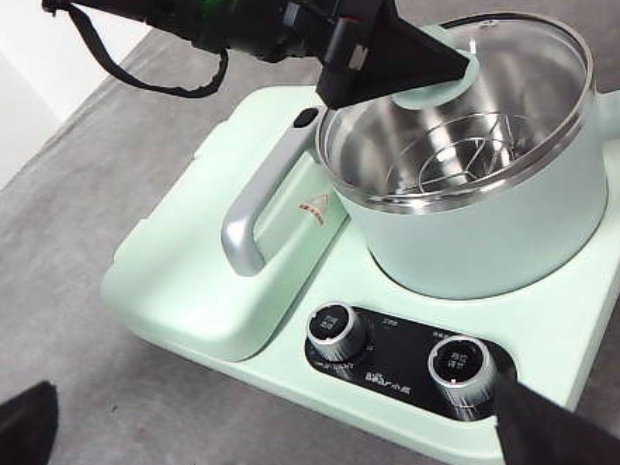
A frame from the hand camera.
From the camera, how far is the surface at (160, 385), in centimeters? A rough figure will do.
About 52 cm
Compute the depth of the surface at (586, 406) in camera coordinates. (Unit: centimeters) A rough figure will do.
About 37 cm
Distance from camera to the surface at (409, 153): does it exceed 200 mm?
Yes
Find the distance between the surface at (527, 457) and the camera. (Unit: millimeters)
About 108 mm
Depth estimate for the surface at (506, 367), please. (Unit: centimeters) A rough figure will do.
About 35 cm
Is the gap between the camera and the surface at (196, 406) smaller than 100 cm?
Yes
